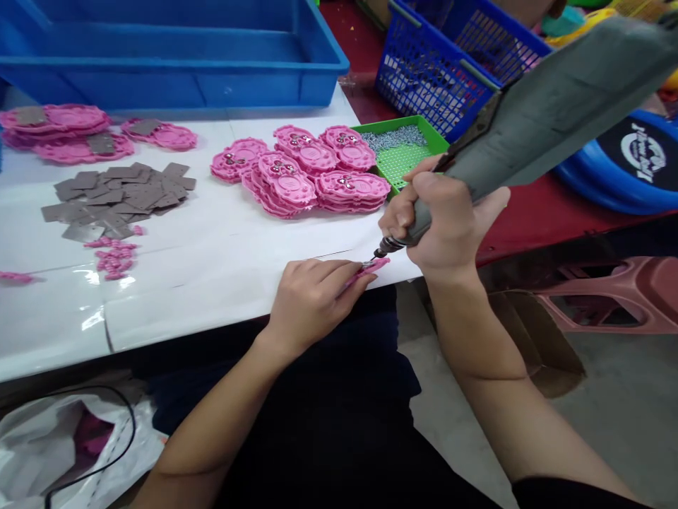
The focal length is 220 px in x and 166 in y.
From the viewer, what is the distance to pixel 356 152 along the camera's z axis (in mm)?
311

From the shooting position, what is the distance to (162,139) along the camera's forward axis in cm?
30.0

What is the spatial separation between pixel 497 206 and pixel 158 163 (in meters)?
0.40

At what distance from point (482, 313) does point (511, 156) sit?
180mm

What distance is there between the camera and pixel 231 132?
0.34m

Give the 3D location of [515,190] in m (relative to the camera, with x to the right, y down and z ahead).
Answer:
(0.321, -0.155, 0.418)

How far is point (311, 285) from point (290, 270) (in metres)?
0.05

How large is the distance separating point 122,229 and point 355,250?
0.928ft

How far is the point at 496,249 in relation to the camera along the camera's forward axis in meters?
0.36

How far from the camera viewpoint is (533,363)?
1.04m

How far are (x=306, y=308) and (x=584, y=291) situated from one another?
1150mm

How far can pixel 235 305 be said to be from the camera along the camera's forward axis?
25.2 cm

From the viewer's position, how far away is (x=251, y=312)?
25.3 cm

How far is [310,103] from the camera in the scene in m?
0.37

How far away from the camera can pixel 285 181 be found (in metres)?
0.28

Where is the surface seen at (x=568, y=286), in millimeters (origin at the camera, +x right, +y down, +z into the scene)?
(879, 161, 885)

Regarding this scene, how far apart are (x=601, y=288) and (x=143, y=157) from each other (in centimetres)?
136.6

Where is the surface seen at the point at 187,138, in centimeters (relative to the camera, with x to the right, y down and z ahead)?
(-21.4, -21.7, 30.9)
